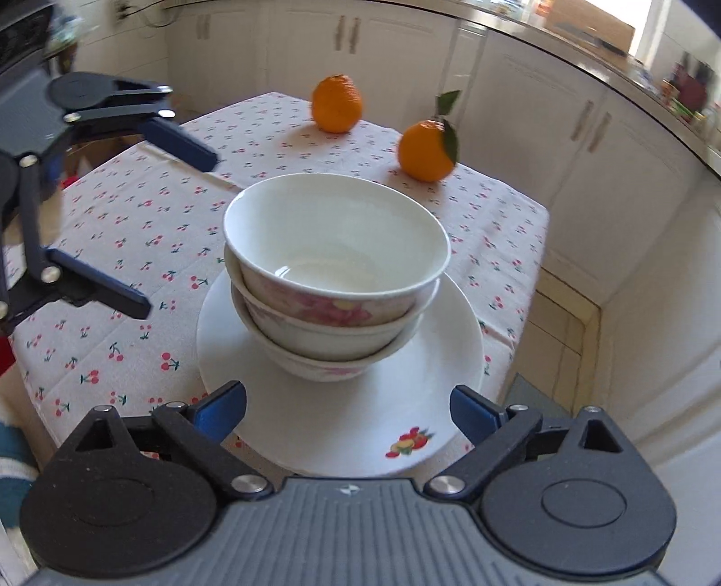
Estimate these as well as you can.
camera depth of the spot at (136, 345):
21.6 cm
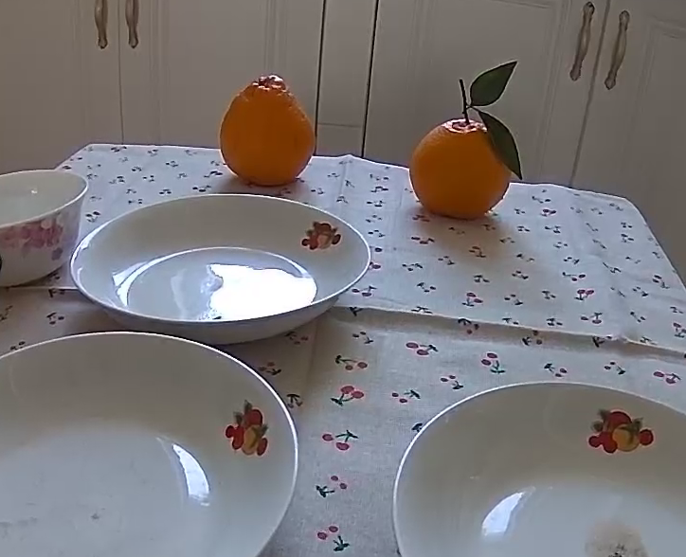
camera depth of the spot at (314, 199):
59.4 cm
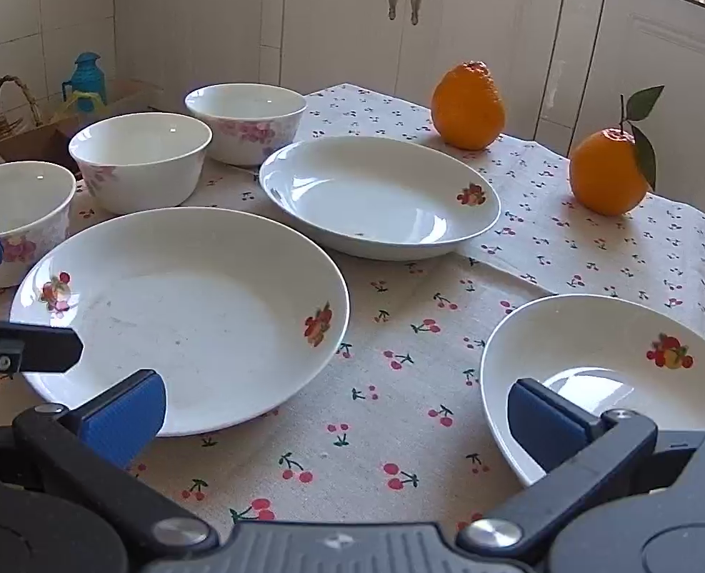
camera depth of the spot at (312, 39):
132.8 cm
